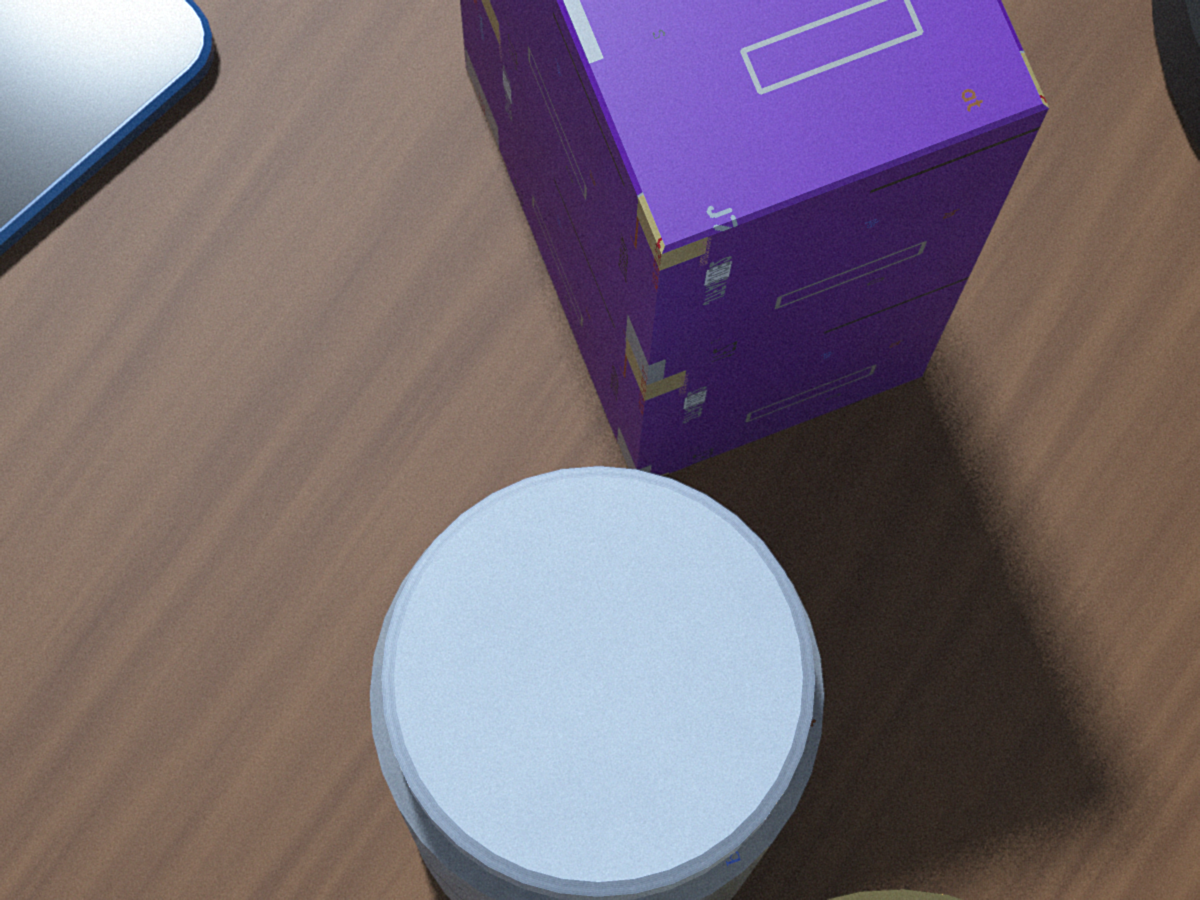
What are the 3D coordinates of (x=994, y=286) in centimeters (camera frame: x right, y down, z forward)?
(7.8, -3.2, 61.3)

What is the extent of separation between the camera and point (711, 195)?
1.462 feet

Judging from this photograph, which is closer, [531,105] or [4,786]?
[531,105]

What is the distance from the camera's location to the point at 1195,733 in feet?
1.948

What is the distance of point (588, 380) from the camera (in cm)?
60.7

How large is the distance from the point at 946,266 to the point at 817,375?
0.052 m

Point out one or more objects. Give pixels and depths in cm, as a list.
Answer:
- jar (596,694): 46.4 cm

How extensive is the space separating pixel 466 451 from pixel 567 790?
0.502 feet

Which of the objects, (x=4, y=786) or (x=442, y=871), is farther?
(x=4, y=786)

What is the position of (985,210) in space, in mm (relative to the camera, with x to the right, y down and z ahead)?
(61, -38, 495)

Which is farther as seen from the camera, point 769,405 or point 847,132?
point 769,405

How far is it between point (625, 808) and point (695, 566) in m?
0.038

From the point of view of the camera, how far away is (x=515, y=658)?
0.465 m

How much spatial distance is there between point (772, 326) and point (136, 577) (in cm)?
15.0

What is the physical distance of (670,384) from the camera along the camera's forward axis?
52.8 cm

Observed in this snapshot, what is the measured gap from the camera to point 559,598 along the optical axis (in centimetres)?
46.7

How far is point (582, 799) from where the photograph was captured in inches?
18.14

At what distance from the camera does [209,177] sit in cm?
61.5
